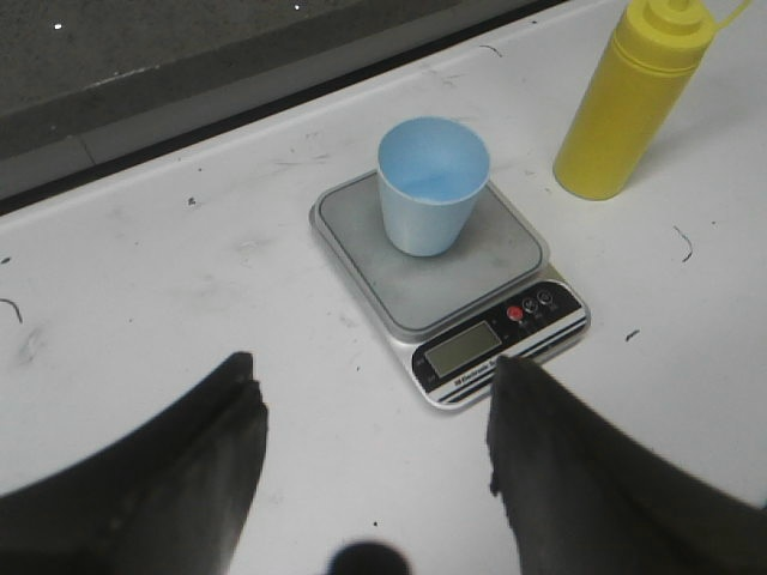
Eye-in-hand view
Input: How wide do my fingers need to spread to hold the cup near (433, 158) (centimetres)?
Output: Something like 6.8 cm.
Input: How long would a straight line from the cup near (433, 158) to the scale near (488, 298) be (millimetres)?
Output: Roughly 109 mm.
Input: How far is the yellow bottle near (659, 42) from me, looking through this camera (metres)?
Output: I'd say 0.391 m.
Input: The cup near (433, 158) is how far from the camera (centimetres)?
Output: 42.1 cm from the camera.
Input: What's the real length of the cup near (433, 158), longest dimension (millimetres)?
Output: Maybe 97 mm.
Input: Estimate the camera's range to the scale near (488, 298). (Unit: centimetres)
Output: 42.8 cm.
